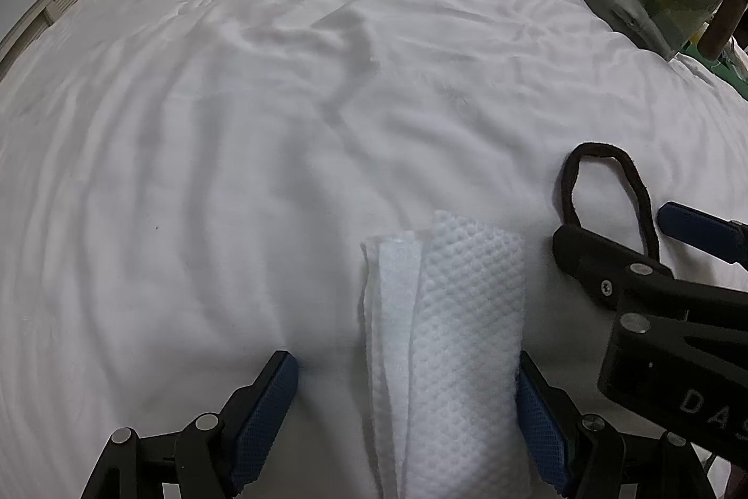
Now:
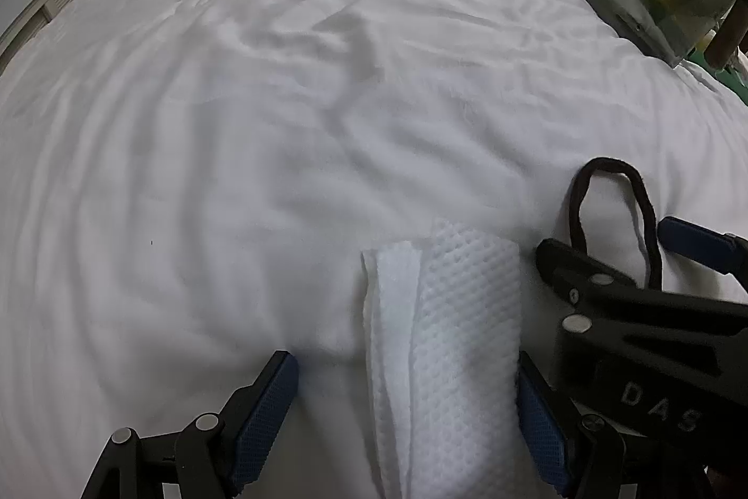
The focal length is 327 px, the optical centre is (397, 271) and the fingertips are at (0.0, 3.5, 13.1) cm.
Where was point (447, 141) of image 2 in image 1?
[441, 131]
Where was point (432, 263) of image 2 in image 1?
[433, 255]
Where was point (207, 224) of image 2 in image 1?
[211, 211]
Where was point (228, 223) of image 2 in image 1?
[231, 210]
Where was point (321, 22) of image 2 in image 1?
[321, 20]
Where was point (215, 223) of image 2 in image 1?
[218, 210]
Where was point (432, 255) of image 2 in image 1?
[433, 247]
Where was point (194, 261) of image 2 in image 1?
[198, 247]
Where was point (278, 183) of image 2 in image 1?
[279, 173]
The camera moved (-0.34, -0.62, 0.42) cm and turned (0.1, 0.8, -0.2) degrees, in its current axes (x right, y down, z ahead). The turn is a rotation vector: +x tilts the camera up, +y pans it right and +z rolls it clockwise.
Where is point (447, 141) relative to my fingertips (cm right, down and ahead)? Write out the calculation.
Match in image 1: (441, 131)
Lens distortion: small
Corrected for the turn = (441, 131) rotated by (-0.1, -0.8, 0.2) degrees = (437, 132)
Shift in x = 437 - 447 = -10 px
Pixels from centre = 437 - 397 = 40 px
Depth = (focal length · move right - pixels from centre · move ahead) / shift = (327 · (-0.34) - 40 · 0.42) / (-10) = (-111.18 - 16.8) / (-10) = -127.98 / (-10) = 12.8 cm
Right of the camera ≈ 2.1 cm
Down from the camera ≈ -5.4 cm
Offset = (right, down, depth) - fingertips = (2.1, -5.4, 12.8) - (0.0, 3.5, 13.1) = (2.1, -8.9, -0.3) cm
Would closing now pinch that exact spot? no
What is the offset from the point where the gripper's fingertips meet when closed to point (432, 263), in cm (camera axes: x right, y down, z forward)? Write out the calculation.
Match in image 1: (433, 255)
Lens distortion: small
Corrected for the turn = (433, 255) rotated by (-0.1, -0.8, 0.2) degrees = (428, 256)
Shift in y = 256 - 263 = -7 px, too small to triangulate
Depth by eye ≈ 11.2 cm
Right of the camera = (x - centre x) · depth / focal length = (432 - 397) · 11.2 / 327 = 1.2 cm
Down from the camera = (y - centre y) · depth / focal length = (263 - 271) · 11.2 / 327 = -0.3 cm
Offset = (right, down, depth) - fingertips = (1.2, -0.3, 11.2) - (0.0, 3.5, 13.1) = (1.2, -3.8, -1.9) cm
Would closing now pinch that exact spot? no
